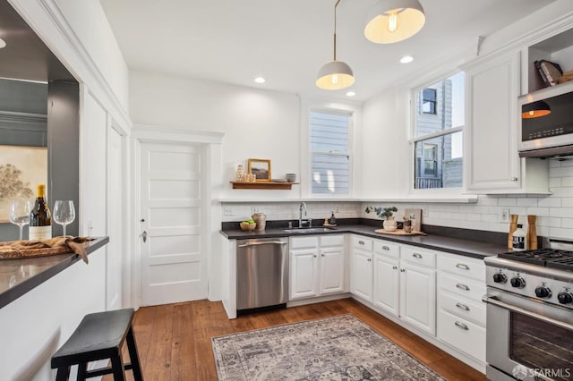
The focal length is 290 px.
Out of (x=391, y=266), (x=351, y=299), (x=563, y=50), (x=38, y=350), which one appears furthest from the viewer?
(x=351, y=299)

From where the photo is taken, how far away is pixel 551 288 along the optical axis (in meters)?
1.77

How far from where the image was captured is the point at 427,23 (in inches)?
102

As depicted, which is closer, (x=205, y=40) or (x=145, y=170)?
(x=205, y=40)

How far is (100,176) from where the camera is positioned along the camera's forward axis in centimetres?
241

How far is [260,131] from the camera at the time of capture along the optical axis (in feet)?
13.7

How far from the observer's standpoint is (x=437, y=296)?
2602mm

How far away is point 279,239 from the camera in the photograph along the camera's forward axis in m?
3.52

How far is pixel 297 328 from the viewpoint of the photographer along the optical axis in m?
3.03

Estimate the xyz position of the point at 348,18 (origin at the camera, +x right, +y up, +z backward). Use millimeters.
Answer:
(545, 1509, -2518)

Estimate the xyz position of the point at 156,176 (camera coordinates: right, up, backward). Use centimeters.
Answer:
(-168, 18, -371)

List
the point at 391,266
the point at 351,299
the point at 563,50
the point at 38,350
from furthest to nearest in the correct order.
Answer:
1. the point at 351,299
2. the point at 391,266
3. the point at 563,50
4. the point at 38,350

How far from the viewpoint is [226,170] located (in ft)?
13.0

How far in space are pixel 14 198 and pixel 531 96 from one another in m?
3.99

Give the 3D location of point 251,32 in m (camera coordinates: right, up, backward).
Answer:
(-0.34, 1.52, -2.76)

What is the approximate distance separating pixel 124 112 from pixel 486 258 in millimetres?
3653

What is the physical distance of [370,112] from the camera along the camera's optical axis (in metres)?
4.54

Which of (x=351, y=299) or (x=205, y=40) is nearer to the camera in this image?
(x=205, y=40)

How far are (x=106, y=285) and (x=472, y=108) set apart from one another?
3654 mm

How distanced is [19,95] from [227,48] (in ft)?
6.03

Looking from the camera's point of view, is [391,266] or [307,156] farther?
[307,156]

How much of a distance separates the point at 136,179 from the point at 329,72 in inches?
105

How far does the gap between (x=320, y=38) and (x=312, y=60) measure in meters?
0.47
